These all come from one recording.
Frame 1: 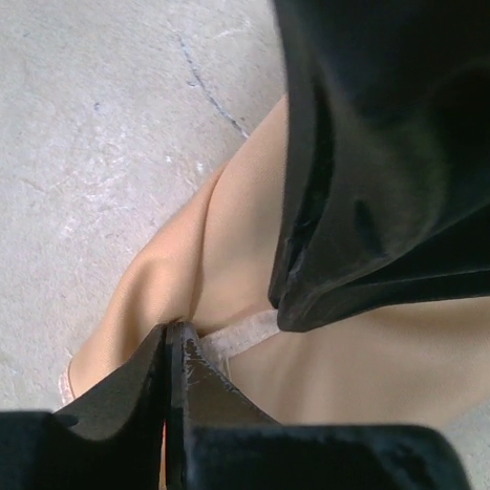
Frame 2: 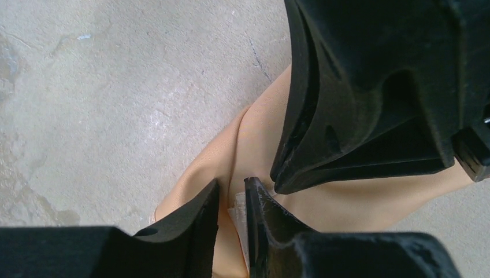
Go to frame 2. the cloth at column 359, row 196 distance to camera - 14.5 centimeters
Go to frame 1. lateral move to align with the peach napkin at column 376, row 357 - right by 6.5 centimeters
